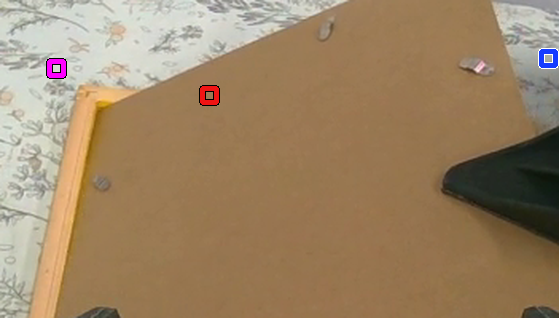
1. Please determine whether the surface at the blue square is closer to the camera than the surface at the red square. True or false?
False
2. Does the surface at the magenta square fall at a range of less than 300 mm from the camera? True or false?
False
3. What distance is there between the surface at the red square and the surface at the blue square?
Approx. 380 mm
